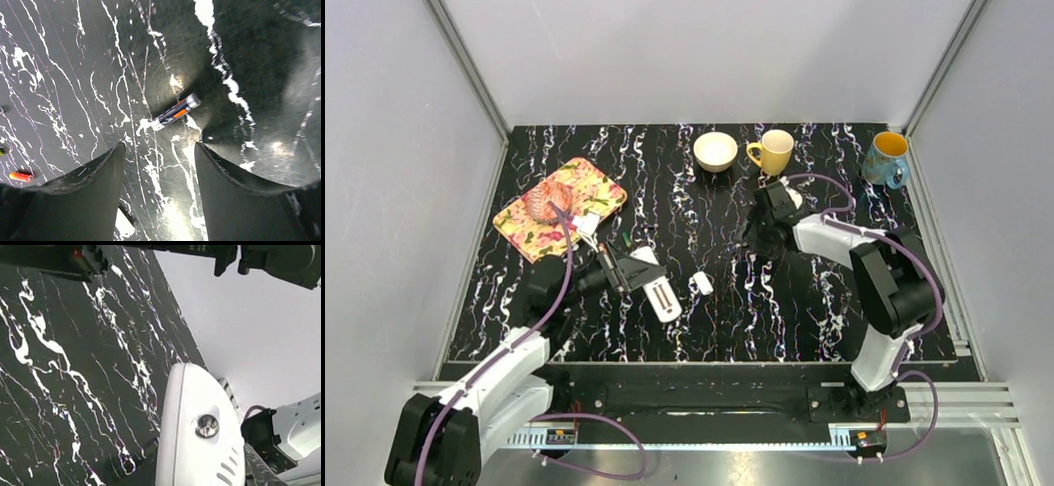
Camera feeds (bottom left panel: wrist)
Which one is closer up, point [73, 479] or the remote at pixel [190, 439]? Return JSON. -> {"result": "remote at pixel [190, 439]"}
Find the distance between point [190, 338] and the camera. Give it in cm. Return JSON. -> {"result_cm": 77.7}
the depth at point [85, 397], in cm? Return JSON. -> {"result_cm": 43.5}
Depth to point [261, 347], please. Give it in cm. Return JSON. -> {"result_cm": 81.7}
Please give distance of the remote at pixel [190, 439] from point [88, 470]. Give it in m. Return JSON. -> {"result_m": 0.335}
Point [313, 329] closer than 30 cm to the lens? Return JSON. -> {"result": false}
